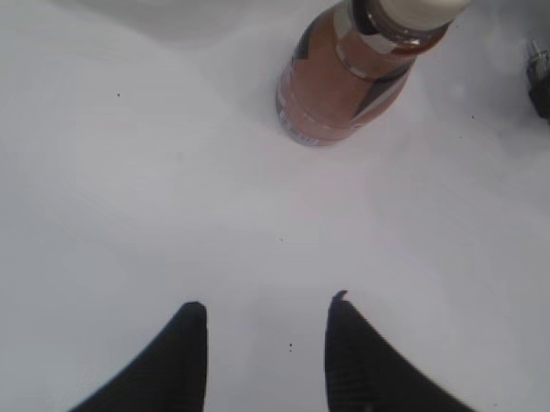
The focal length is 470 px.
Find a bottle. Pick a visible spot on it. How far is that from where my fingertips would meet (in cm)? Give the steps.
Where the fingertips would meet: pixel (267, 335), depth: about 12.0 cm
Bottle: pixel (346, 73), depth: about 20.1 cm
Forward = object depth - fingertip depth = 20.1 - 12.0 = 8.1 cm
Right of the fingertips: about 3.5 cm
Down from the fingertips: about -9.1 cm
Straight-line distance = sqrt(forward^2 + right^2 + down^2) = sqrt(8.1^2 + 3.5^2 + (-9.1)^2) = 12.7 cm
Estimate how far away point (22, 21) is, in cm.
28.7
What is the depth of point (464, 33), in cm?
32.0
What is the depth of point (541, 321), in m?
0.318
